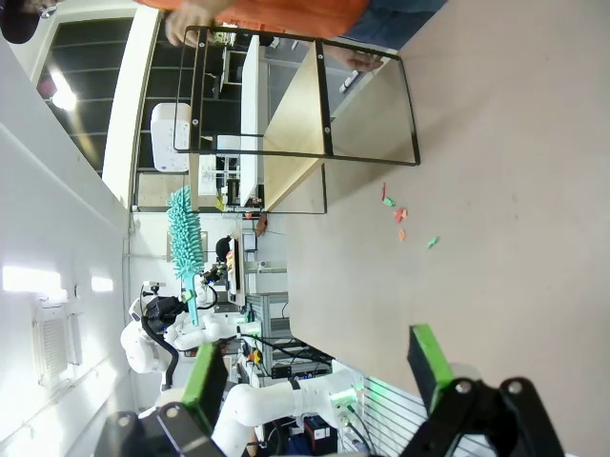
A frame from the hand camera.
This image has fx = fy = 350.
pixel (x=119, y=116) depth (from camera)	494.5 cm
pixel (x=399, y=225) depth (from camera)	57.0 cm
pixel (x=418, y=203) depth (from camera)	51.9 cm
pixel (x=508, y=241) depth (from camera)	35.1 cm
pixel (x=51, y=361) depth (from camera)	229.8 cm
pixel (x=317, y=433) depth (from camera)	193.5 cm
